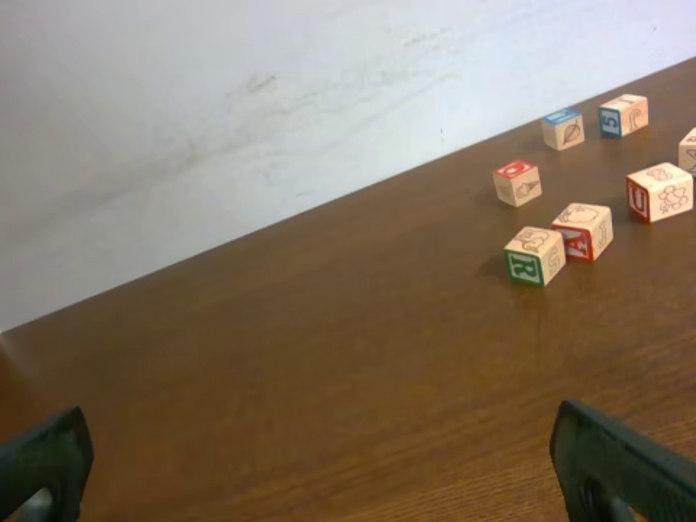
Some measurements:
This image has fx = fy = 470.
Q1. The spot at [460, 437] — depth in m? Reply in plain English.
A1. About 0.277m.

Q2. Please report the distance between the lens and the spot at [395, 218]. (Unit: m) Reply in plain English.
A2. It's 0.524m away.

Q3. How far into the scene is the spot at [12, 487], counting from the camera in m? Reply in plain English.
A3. Approximately 0.069m.

